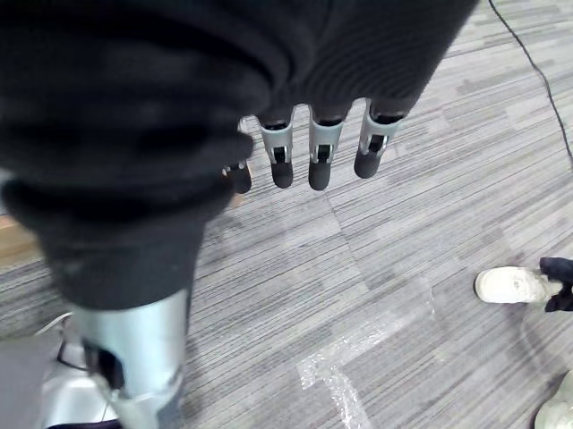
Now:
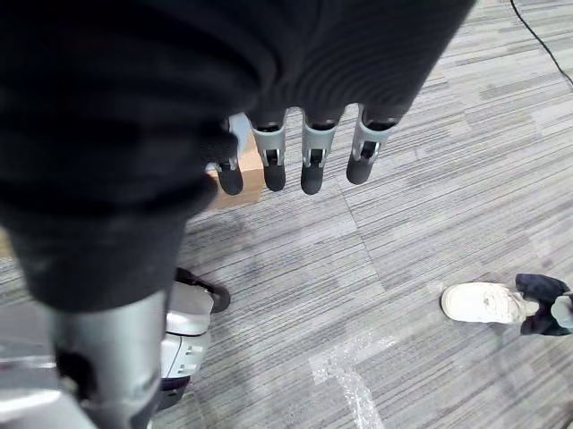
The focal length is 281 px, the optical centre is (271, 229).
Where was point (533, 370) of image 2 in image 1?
[508, 358]
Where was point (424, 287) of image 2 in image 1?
[407, 284]
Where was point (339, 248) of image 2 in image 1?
[324, 249]
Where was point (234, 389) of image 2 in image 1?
[220, 401]
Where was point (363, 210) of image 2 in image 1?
[347, 210]
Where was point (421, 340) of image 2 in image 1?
[404, 336]
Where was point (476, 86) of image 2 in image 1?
[453, 81]
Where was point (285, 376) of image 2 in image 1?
[272, 384]
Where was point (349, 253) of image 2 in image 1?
[334, 254]
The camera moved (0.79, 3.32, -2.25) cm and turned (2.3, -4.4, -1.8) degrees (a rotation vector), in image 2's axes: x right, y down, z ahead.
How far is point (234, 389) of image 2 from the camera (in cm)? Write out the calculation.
Match in image 1: (220, 401)
Lens distortion: small
Corrected for the turn = (220, 401) rotated by (-2.3, 4.4, 1.8) degrees = (235, 413)
Shift in y = 413 - 389 = 24 px
Pixels from centre = 413 - 229 = 184 px
Depth = (focal length · move down - pixels from centre · move ahead) / shift = (281 · 3.32 - 184 · (-2.25)) / 24 = (932.92 - (-414)) / 24 = 1346.92 / 24 = 56.1 cm
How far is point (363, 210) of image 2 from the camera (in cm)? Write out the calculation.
Match in image 1: (347, 210)
Lens distortion: small
Corrected for the turn = (347, 210) rotated by (-2.3, 4.4, 1.8) degrees = (371, 224)
Shift in y = 224 - 210 = 14 px
Pixels from centre = 224 - 229 = -5 px
Depth = (focal length · move down - pixels from centre · move ahead) / shift = (281 · 3.32 - (-5) · (-2.25)) / 14 = (932.92 - 11.25) / 14 = 921.67 / 14 = 65.8 cm
